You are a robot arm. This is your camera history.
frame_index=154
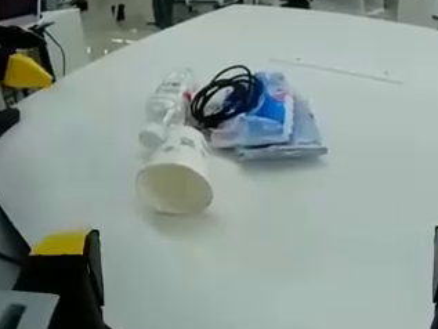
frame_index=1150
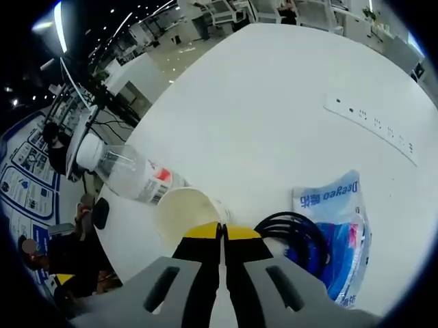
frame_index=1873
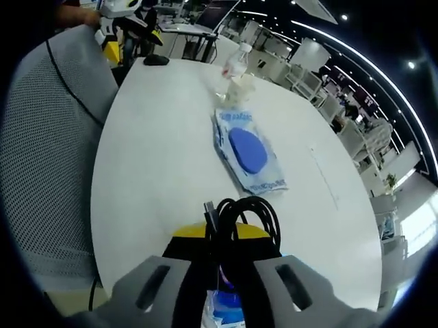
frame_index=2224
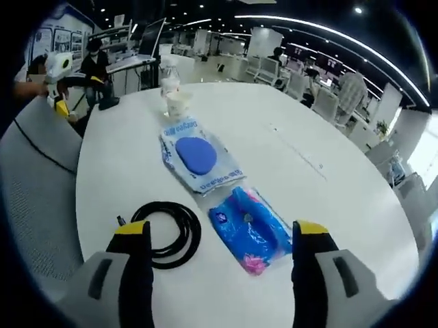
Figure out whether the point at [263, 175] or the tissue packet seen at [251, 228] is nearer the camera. Going with the tissue packet seen at [251, 228].
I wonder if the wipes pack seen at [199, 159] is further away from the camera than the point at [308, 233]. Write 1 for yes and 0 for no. 1
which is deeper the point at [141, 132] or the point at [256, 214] The point at [141, 132], it's more distant.
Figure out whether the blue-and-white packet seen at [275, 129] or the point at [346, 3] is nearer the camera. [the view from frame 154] the blue-and-white packet seen at [275, 129]
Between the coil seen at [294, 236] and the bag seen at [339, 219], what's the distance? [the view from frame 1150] Estimated: 72 mm.
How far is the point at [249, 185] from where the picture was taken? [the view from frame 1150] Around 207 mm.
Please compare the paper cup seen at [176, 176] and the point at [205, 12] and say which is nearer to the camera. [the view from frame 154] The paper cup seen at [176, 176] is in front.
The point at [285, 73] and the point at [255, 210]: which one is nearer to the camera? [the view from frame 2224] Going with the point at [255, 210].
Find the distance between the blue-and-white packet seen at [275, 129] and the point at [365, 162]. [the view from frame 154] It comes to 119 mm.
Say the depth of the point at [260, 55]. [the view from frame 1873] 4284 mm, roughly.
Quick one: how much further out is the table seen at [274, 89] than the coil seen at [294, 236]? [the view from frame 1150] It's 128 mm farther away.
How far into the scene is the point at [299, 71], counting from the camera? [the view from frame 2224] Depth: 2527 mm.
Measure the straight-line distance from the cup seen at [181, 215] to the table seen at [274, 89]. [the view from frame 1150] About 288 mm.
